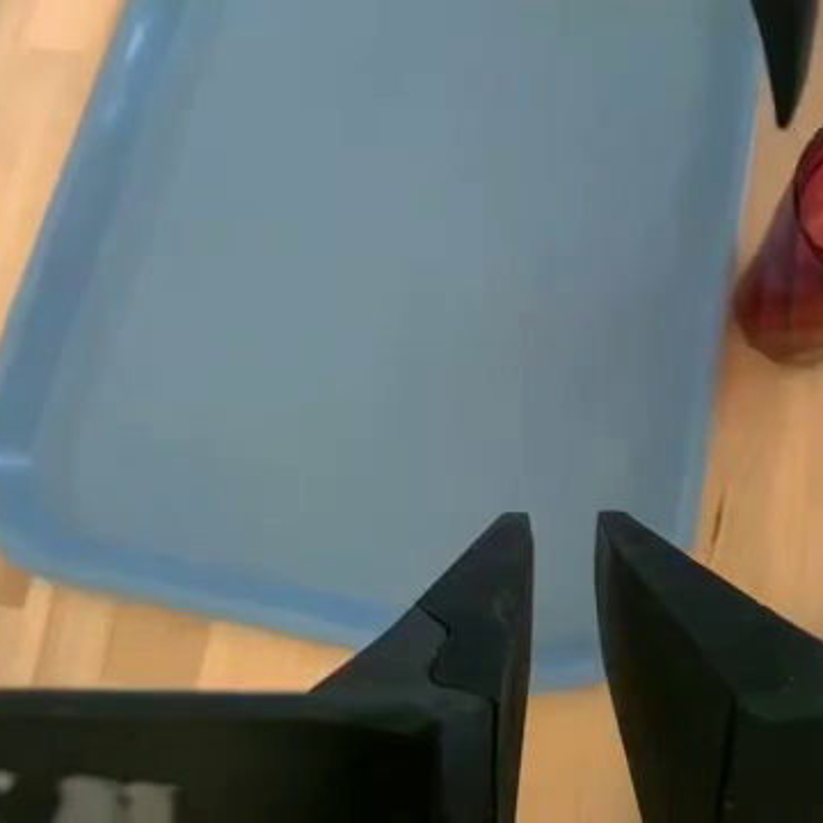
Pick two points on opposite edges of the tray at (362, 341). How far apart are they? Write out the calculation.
True size ≈ 35.9 cm
Opposite edges: (34, 256), (717, 355)
Size in pixels = √((717 - 34)² + (355 - 256)²) = 690 px
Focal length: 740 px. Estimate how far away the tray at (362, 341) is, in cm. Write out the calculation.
Distance = focal length · true size / size in pixels = 740 · 35.9 / 690 = 38.5 cm
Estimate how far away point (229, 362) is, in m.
0.38
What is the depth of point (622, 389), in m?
0.38
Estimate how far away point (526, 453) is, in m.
0.37
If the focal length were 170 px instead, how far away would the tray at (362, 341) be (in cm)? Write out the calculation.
Distance = focal length · true size / size in pixels = 170 · 35.9 / 690 = 8.8 cm
